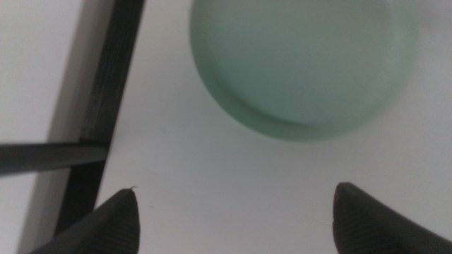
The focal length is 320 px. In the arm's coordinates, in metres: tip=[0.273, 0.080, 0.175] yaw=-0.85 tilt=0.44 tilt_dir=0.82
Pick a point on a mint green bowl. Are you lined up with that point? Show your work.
Mint green bowl: at (304, 61)
Spot straight below the gripper: (242, 171)
Gap right in the picture ~ 0.057 m
Gap up in the picture ~ 0.092 m
Picture right, in the arm's axes = (cos(yaw), sin(yaw)) = (cos(-0.85), sin(-0.85)) = (0.660, -0.751)
Picture up, in the arm's axes = (-sin(yaw), cos(yaw)) = (0.751, 0.660)
Move = gap right * picture right + gap up * picture up = 0.057 * (0.660, -0.751) + 0.092 * (0.751, 0.660) = (0.107, 0.018) m
Target = tip + move = (0.273, 0.080) + (0.107, 0.018) = (0.380, 0.098) m
Length of the move = sqrt(0.107**2 + 0.018**2) = 0.109 m
Lined up (within 0.02 m)? 0.109 >= 0.02, so no
